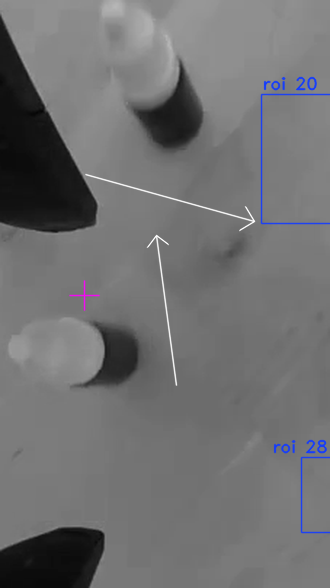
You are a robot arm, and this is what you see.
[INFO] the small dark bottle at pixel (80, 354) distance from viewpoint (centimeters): 12.3
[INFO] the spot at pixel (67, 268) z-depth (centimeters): 16.0
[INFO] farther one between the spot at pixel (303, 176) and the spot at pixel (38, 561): spot at pixel (303, 176)
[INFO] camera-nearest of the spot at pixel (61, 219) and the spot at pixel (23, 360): spot at pixel (61, 219)
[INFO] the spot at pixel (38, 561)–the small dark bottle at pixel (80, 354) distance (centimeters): 5.1
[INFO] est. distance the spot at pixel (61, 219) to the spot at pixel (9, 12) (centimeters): 13.2
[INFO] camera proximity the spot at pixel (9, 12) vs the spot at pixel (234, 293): spot at pixel (234, 293)
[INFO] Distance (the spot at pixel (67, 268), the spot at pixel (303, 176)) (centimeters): 8.0
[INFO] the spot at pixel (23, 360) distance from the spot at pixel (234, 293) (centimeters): 6.3
